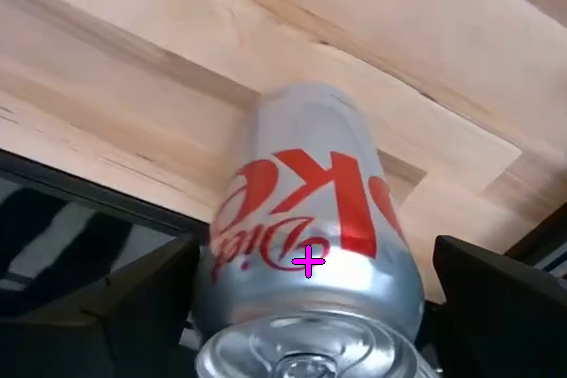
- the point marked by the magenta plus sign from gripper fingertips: 1.3 inches
